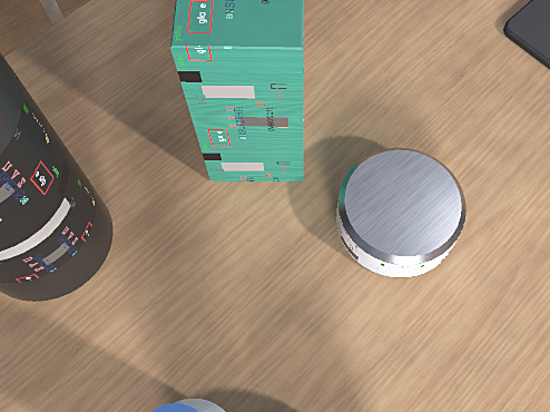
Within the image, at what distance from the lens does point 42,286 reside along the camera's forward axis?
1.337 ft

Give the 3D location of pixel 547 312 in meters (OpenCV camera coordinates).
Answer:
(0.182, 0.071, 0.410)

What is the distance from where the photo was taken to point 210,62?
33.3 centimetres

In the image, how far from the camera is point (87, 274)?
42.8cm

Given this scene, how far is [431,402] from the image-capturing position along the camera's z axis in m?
0.39

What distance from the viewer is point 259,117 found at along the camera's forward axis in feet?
1.25

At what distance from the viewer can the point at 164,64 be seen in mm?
505

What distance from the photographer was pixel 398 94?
0.48 metres

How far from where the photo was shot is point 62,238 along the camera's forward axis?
378mm

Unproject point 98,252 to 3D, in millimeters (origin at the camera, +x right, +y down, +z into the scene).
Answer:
(-114, 30, 426)

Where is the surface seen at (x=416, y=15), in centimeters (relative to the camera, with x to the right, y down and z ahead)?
(11.8, -15.9, 51.7)

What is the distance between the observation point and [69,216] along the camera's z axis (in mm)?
374
